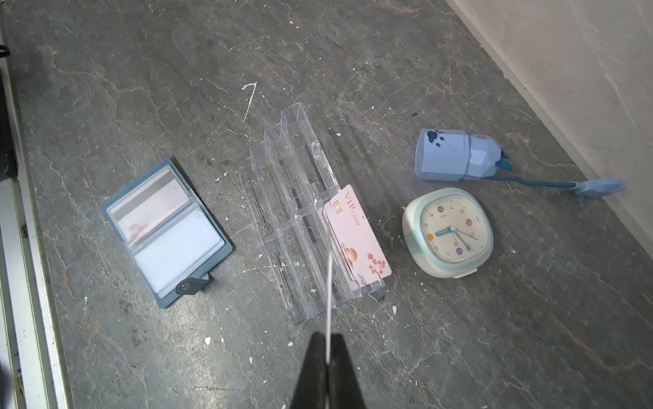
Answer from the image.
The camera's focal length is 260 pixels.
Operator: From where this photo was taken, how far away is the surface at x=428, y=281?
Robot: 33.8 centimeters or so.
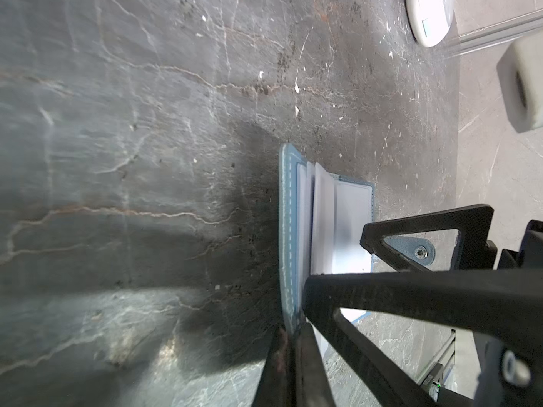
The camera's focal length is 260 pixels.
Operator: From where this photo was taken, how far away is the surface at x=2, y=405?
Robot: 7.1 centimeters or so.
